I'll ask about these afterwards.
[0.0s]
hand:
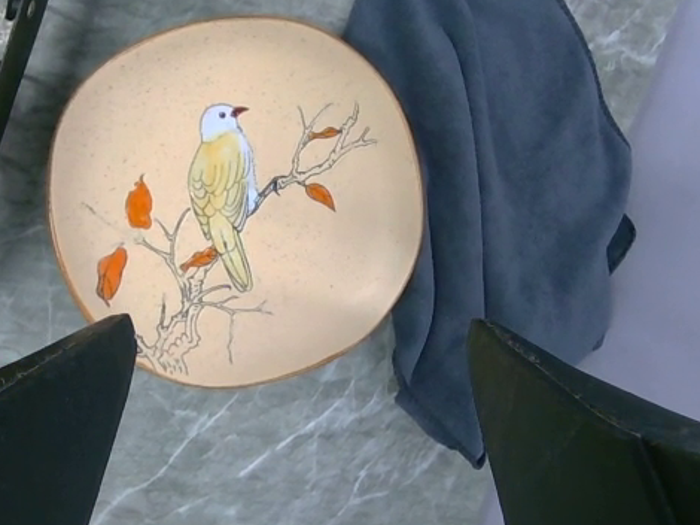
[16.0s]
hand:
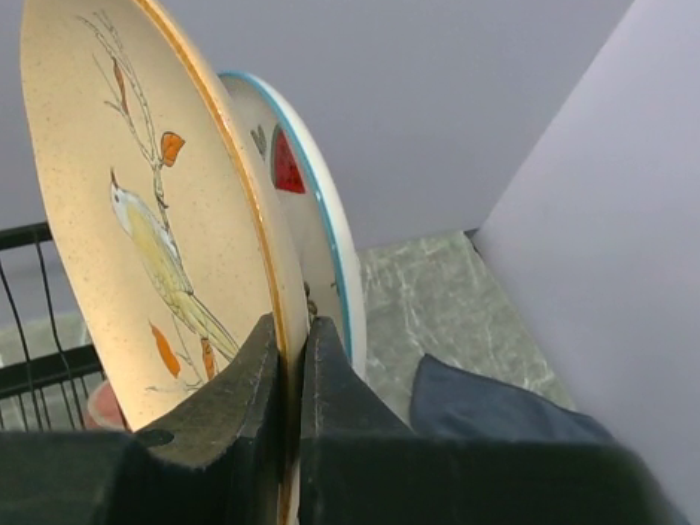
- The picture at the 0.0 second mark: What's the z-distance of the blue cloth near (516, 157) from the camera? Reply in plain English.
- It's roughly 38.1 cm from the lens.
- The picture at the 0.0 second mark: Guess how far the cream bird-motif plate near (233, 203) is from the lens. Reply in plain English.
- Around 32.4 cm.
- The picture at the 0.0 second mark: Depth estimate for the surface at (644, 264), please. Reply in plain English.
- Somewhere near 41.6 cm.
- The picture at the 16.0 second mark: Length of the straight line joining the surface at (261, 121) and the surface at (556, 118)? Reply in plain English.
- ~47.9 cm
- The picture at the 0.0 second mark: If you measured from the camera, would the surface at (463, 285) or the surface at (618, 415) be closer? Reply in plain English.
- The surface at (618, 415).
